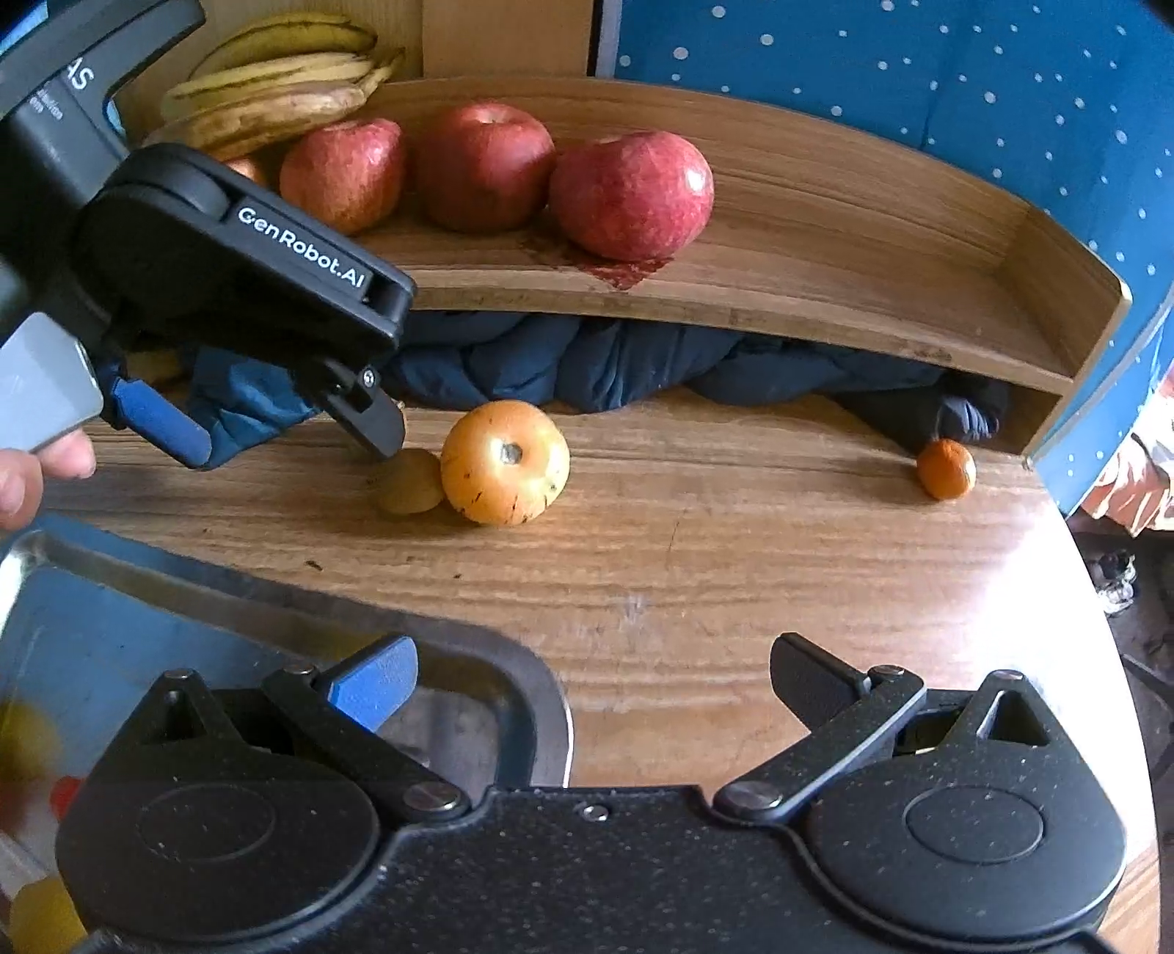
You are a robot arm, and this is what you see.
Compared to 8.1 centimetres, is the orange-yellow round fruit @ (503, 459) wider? no
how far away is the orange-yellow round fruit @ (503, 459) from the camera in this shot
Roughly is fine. 19 centimetres
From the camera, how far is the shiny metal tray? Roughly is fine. 17 centimetres
